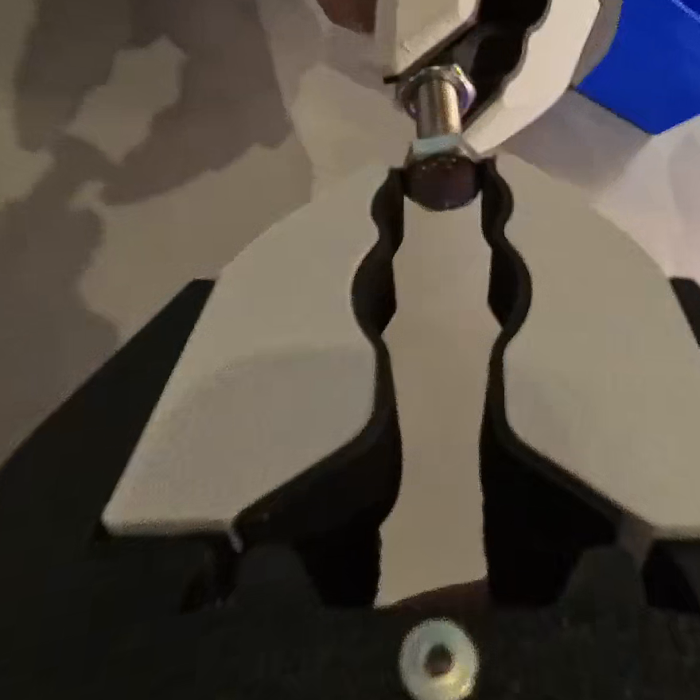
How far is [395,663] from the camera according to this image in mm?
55

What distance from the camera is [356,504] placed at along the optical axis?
0.077 meters

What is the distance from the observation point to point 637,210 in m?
0.431

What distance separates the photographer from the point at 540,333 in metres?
0.083

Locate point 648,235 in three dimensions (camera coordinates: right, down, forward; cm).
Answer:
(21.6, -8.2, 42.8)

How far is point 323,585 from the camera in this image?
9.47 inches

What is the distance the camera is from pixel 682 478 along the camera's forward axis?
6.7 centimetres

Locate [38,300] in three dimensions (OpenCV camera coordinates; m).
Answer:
(-0.095, -0.019, 0.218)

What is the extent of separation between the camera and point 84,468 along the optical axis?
0.250 feet

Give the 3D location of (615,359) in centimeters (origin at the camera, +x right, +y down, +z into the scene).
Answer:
(3.4, 0.1, 7.9)

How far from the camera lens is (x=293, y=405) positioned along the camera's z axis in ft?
0.260

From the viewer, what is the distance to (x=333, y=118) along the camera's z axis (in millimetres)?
303
